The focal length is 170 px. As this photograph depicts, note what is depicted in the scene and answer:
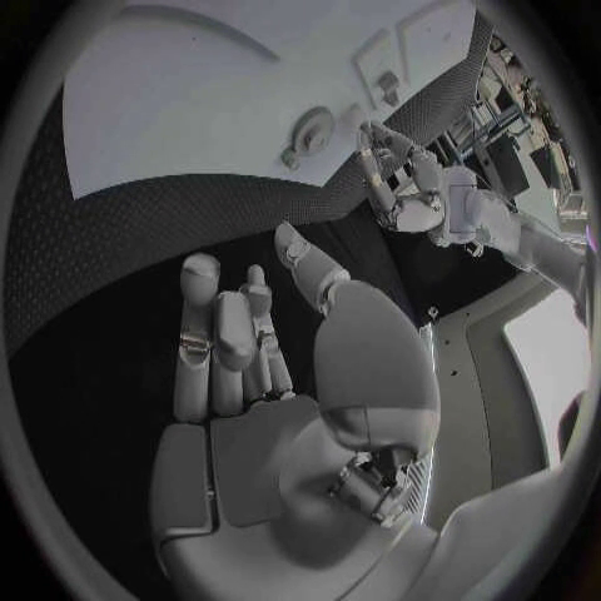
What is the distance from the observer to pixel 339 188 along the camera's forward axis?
39.4 centimetres

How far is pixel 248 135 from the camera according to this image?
13.3cm

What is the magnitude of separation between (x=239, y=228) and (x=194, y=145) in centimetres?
17.4

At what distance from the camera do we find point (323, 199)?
40.3cm

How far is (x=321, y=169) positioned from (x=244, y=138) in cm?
17.5

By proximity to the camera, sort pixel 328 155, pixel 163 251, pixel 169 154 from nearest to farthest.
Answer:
pixel 169 154 < pixel 163 251 < pixel 328 155

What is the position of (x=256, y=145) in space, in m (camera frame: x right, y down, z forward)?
(-0.043, -0.132, 0.149)

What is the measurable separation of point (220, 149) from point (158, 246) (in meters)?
0.13

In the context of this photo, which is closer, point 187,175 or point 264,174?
point 187,175

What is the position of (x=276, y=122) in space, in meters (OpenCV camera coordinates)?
(-0.021, -0.145, 0.135)

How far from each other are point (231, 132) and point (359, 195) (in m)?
0.55

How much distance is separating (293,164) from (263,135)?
0.05 meters

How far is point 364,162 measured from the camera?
17.7 cm

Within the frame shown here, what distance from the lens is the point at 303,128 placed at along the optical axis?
0.15 m

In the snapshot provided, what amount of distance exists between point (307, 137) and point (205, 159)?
0.11 m

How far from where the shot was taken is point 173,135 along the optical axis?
86 mm

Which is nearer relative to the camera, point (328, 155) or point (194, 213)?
point (194, 213)

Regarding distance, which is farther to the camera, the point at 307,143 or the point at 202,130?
the point at 307,143

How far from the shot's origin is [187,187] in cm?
14.1

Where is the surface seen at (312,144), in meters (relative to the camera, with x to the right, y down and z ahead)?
(0.019, -0.147, 0.167)

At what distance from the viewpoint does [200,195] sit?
0.17m

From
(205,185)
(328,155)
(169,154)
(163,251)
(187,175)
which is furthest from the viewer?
(328,155)

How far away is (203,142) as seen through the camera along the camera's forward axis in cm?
11.0
